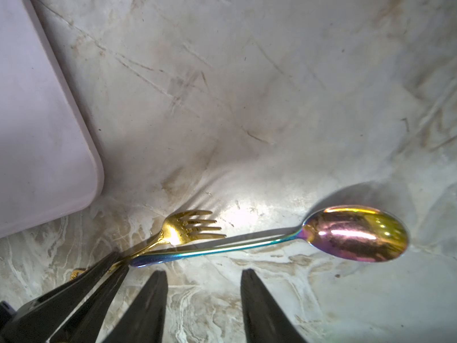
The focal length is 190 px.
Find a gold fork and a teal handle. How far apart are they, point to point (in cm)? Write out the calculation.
Gold fork: at (183, 227), depth ~ 16.3 cm
Teal handle: at (144, 260), depth ~ 18.1 cm
Gap in the image plane ~ 5.1 cm
Depth gap = 18.1 - 16.3 = 1.8 cm
Total distance = sqrt(gap in the image plane**2 + depth gap**2) = sqrt(5.1**2 + 1.8**2) = 5.4 cm
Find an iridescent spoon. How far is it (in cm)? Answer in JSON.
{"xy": [356, 232], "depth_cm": 11.7}
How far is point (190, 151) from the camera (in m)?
0.147
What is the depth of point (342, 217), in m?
0.121
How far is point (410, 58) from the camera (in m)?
0.106
